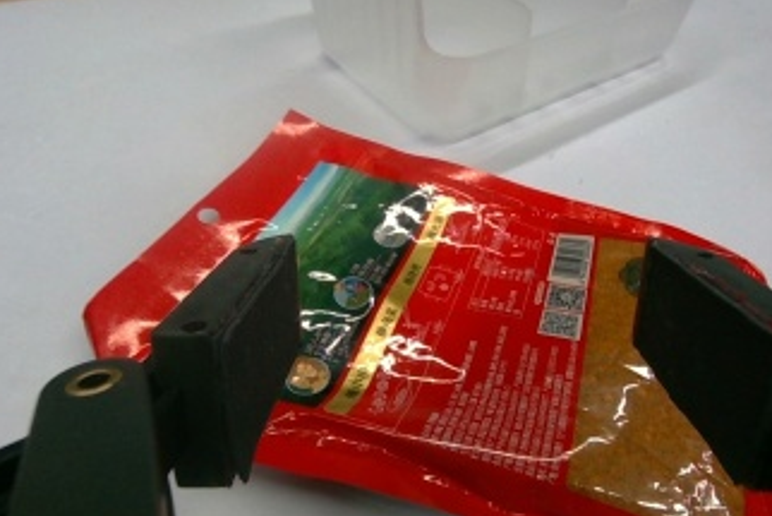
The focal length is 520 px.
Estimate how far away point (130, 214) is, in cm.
22.2
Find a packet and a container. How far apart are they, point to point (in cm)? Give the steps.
Packet: pixel (473, 402), depth ~ 15.8 cm
Container: pixel (471, 34), depth ~ 28.5 cm
Difference across the image ~ 16.2 cm
Depth difference = 28.5 - 15.8 = 12.7 cm
Total distance = sqrt(difference across the image**2 + depth difference**2) = sqrt(16.2**2 + 12.7**2) = 20.6 cm
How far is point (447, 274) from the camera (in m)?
0.200
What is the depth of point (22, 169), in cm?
23.7
